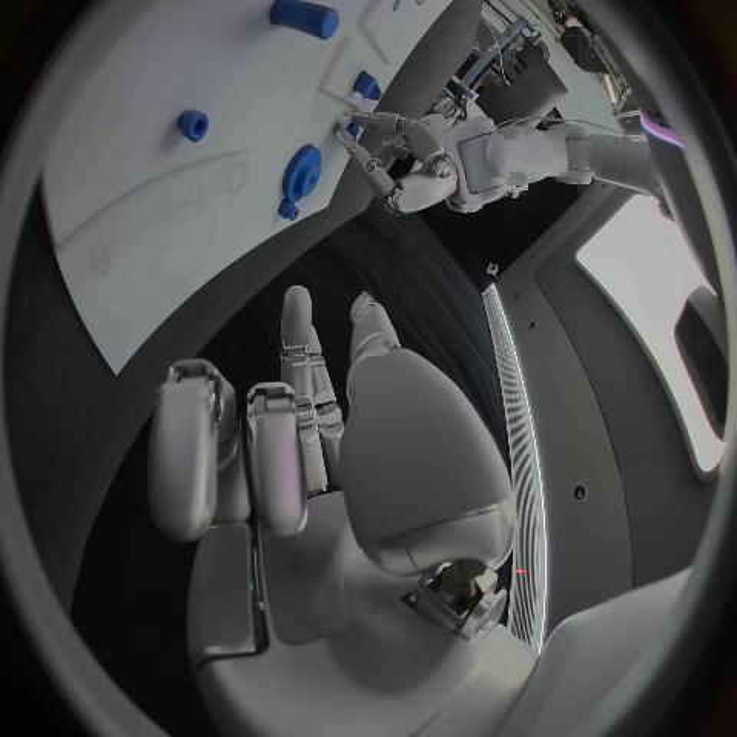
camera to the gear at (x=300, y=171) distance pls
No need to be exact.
19 cm.
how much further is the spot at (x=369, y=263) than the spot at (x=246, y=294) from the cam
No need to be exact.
72 cm.
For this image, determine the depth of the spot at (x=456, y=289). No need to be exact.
179 cm.
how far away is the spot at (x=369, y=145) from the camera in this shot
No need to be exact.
33 cm.
